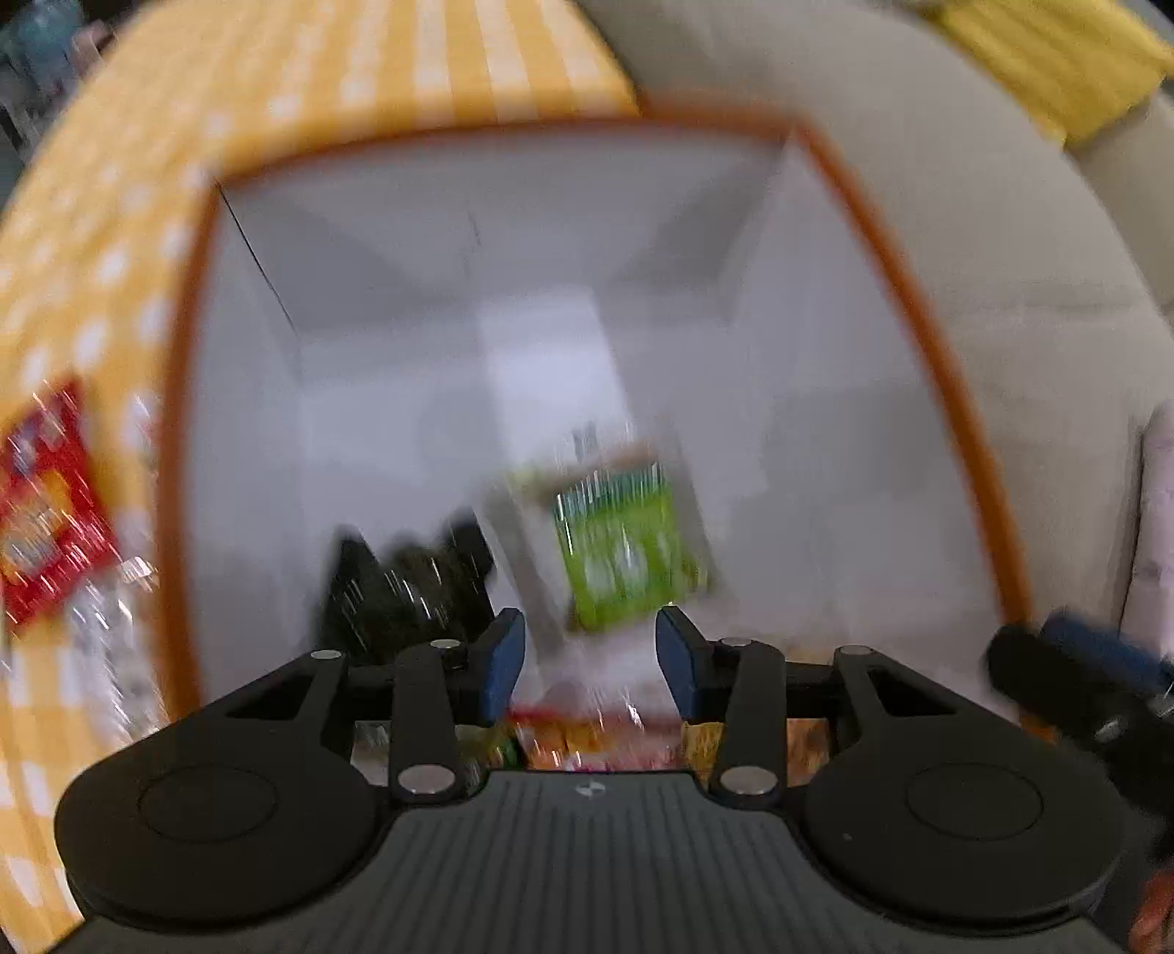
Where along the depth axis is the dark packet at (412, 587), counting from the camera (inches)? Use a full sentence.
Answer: From the lens, the dark packet at (412, 587) is about 6.6 inches away.
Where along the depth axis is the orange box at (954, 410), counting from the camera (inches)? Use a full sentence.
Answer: From the lens, the orange box at (954, 410) is about 5.3 inches away.
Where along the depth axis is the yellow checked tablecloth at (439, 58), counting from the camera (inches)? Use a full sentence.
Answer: From the lens, the yellow checked tablecloth at (439, 58) is about 12.1 inches away.
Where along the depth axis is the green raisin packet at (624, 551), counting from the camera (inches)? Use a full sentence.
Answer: From the lens, the green raisin packet at (624, 551) is about 7.5 inches away.
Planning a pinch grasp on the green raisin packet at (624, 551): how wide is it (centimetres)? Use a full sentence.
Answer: For the green raisin packet at (624, 551), the width is 4.4 centimetres.
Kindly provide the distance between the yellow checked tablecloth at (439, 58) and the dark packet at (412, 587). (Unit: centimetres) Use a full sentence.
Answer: The 3D distance between the yellow checked tablecloth at (439, 58) and the dark packet at (412, 587) comes to 38.9 centimetres.
